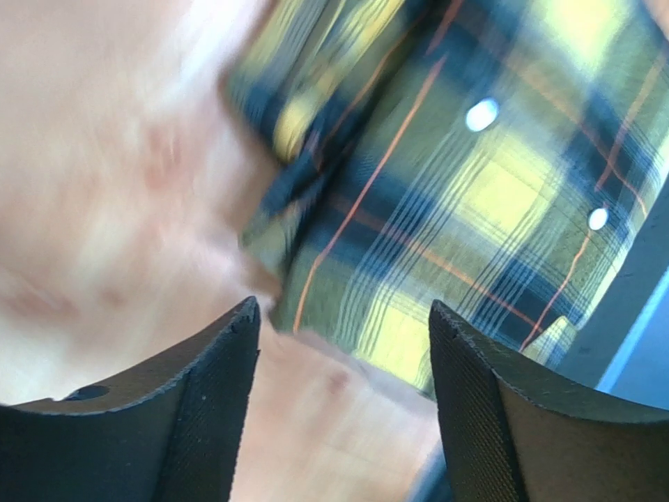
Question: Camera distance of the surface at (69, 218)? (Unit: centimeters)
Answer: 20.6 cm

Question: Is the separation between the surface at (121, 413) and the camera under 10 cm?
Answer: Yes

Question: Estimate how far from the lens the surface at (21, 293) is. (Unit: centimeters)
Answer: 20.5 cm

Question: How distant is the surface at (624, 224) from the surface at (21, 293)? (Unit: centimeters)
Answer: 33.0 cm

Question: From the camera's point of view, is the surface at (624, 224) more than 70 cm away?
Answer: No

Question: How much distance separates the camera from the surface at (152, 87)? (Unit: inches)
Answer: 8.2 in

